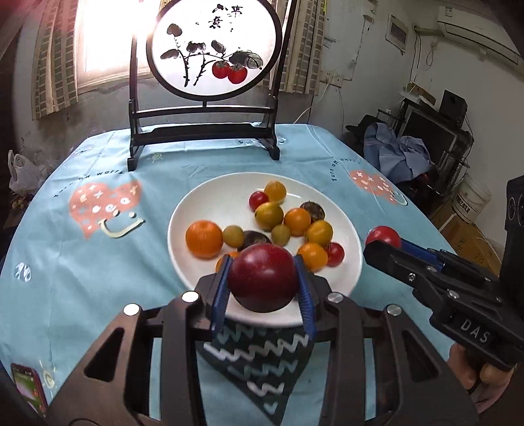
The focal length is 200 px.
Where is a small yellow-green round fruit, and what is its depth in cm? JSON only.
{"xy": [233, 234], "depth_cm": 22.0}
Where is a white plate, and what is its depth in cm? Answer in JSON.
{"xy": [221, 199], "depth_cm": 31.4}
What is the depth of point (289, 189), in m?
0.35
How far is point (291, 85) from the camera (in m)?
0.85
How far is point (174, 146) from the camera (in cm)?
46.0
